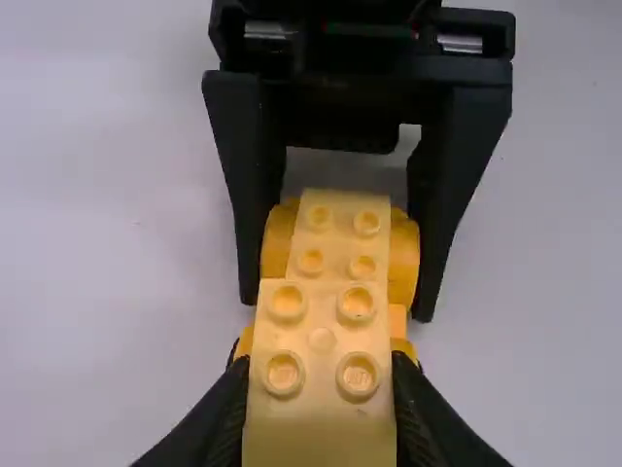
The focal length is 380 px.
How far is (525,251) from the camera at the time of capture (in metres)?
0.17

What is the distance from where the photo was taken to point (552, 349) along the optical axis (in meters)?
0.15

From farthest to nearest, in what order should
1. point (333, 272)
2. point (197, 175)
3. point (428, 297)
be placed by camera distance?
point (197, 175), point (428, 297), point (333, 272)

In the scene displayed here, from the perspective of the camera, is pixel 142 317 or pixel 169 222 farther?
pixel 169 222

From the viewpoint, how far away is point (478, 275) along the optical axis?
163 mm

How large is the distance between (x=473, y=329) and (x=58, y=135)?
0.747 ft

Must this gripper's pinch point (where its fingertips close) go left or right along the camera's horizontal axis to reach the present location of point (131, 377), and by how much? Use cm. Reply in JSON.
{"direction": "left", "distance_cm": 7.0}

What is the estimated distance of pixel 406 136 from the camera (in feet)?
0.67

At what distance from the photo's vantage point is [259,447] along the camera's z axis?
0.259ft

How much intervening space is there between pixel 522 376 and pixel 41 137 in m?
0.26

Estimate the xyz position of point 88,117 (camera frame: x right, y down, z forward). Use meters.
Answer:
(-0.129, -0.067, 0.210)

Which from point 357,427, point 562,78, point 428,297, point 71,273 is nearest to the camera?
point 357,427

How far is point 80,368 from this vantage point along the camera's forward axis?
142mm

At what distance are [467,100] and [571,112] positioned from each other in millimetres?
149

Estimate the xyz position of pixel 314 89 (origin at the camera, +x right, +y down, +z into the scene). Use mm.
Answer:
(-2, -50, 128)

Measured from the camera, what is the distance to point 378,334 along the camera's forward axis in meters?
0.09

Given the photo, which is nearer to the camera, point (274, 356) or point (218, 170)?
point (274, 356)

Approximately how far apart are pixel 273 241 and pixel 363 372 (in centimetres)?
5.8

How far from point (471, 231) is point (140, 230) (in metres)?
0.15

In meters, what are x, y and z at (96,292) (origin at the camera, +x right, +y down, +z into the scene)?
(-0.093, 0.023, 0.157)

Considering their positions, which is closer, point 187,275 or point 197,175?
point 187,275

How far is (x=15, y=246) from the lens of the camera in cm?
16.7

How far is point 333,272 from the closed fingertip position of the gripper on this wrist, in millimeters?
31

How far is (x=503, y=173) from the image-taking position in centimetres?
19.3

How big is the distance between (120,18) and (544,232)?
295 millimetres

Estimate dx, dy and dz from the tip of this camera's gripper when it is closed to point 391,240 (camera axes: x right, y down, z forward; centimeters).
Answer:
(2.3, -3.3, 3.2)

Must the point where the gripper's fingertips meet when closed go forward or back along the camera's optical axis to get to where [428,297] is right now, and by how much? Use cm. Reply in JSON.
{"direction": "forward", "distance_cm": 4.3}
